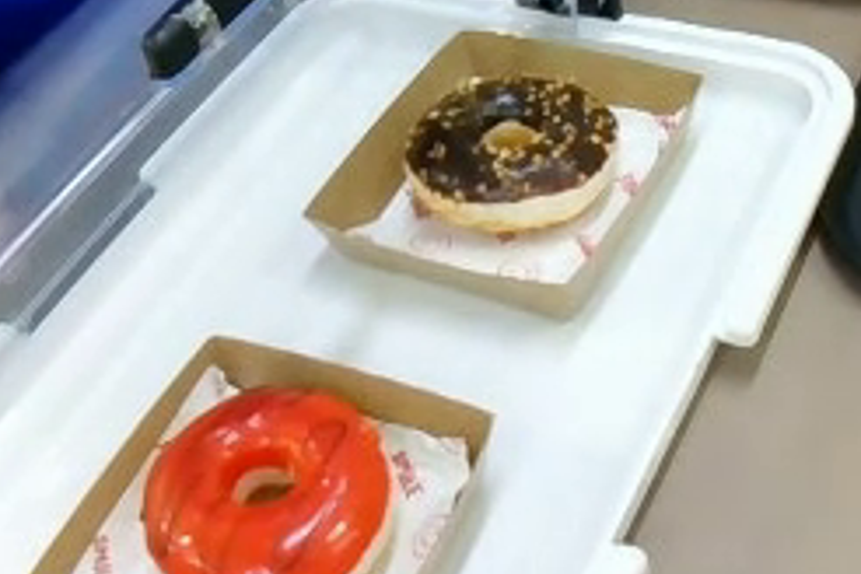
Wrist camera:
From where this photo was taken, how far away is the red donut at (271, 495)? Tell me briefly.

It's roughly 17.4 in from the lens.

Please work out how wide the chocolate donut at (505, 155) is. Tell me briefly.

Looks like 3.6 in.

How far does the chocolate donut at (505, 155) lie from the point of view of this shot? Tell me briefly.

Somewhere near 22.0 in.

